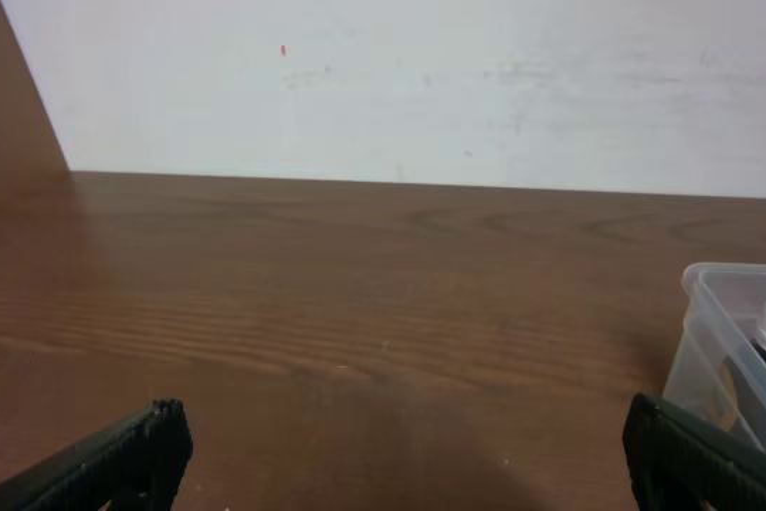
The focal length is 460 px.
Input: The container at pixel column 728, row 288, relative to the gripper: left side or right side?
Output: right
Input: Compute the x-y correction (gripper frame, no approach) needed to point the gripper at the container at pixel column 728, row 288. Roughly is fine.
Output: right: 0.19 m, down: 0.06 m
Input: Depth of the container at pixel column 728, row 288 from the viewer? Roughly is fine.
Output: 0.26 m
